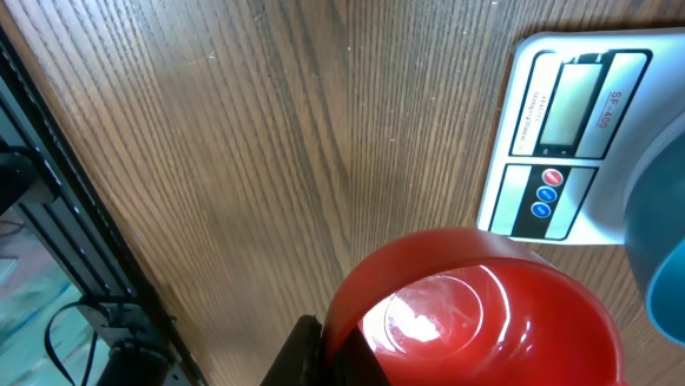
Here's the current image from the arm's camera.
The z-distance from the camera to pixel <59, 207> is 289 millimeters.
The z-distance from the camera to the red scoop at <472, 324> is 107 millimeters.
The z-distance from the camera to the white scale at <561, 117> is 227 millimeters.
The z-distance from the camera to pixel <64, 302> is 1149 millimeters.
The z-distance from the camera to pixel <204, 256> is 352 millimeters.
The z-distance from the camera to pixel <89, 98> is 250 millimeters.
